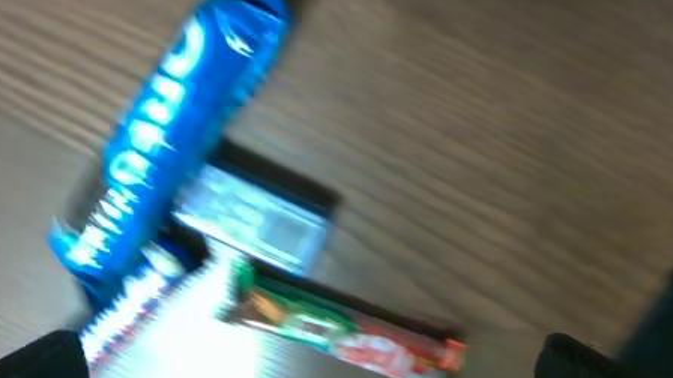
The nearer to the camera, of the bar near (338, 327) and the blue packet near (167, 125), is the blue packet.
The nearer to the camera, of the spot at (96, 318) and the spot at (176, 159), is the spot at (176, 159).
Seen from the camera, the grey packet near (257, 215) lies at a depth of 26 centimeters.
